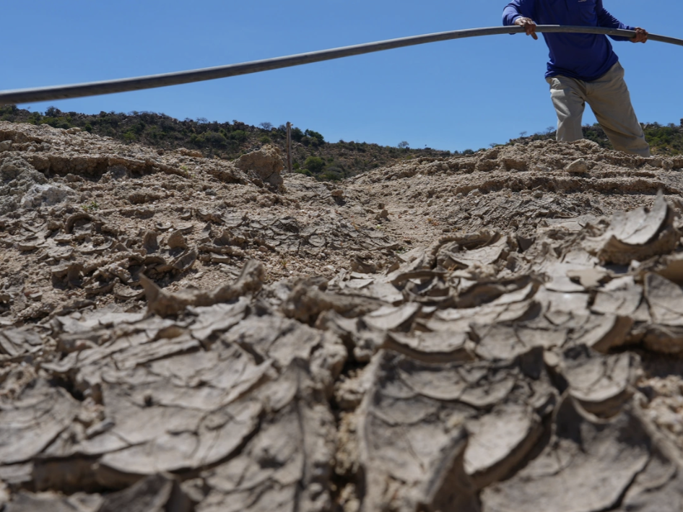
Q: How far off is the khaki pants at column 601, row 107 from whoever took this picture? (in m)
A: About 4.87 metres from the camera.
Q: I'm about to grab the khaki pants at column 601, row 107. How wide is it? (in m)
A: 0.46 metres, roughly.
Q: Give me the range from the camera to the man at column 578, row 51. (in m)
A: 4.67 metres.
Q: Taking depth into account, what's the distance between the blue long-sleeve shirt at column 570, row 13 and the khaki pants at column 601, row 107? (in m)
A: Around 0.56 metres.
